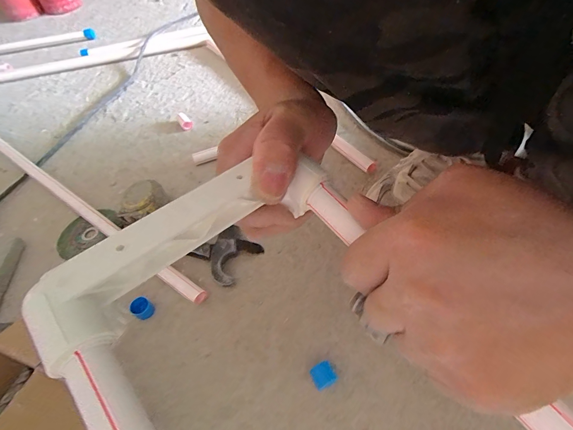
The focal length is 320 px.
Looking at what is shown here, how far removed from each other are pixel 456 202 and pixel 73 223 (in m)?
0.538

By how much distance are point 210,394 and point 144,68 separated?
0.792 meters

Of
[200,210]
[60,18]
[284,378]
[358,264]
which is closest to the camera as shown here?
[358,264]

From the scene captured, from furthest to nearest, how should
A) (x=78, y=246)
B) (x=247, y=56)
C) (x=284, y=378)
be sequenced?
(x=78, y=246), (x=284, y=378), (x=247, y=56)

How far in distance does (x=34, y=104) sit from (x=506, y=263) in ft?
3.165

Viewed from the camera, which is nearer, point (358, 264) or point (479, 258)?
point (479, 258)

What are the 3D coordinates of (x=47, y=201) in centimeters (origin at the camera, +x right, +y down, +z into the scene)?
(-39.7, -2.2, 53.6)

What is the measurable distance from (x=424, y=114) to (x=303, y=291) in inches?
9.67

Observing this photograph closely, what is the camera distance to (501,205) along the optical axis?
0.134 metres

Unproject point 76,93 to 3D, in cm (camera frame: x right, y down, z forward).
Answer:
(-50.6, -29.3, 77.7)

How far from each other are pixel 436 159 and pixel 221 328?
333 mm

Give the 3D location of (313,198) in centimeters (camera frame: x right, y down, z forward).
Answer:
(1.7, -1.0, 20.1)

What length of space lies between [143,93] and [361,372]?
2.392 feet

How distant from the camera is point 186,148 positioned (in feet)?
1.984

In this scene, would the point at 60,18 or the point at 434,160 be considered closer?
the point at 434,160

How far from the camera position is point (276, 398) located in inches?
13.14

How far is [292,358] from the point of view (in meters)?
0.358

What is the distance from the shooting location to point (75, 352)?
13.9 centimetres

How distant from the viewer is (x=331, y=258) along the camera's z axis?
0.433 meters

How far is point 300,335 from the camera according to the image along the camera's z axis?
374 millimetres

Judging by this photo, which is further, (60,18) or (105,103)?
(60,18)

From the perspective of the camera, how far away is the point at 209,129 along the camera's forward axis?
63.5 cm

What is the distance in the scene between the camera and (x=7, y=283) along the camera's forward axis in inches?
17.00
